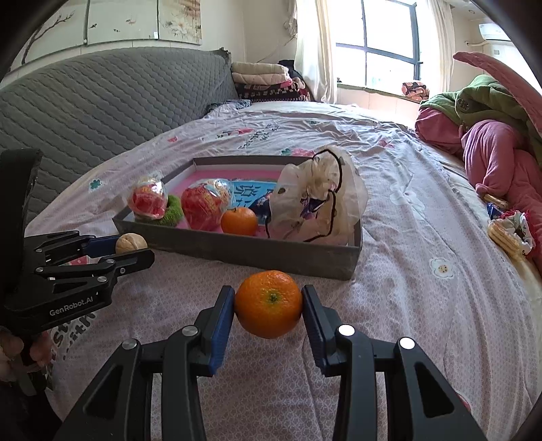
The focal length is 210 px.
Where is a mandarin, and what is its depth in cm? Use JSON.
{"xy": [268, 304], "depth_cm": 10.5}
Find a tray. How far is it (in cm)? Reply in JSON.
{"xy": [305, 253], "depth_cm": 17.1}
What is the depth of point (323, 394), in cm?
10.4
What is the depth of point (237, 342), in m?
0.138
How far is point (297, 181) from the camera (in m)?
0.187
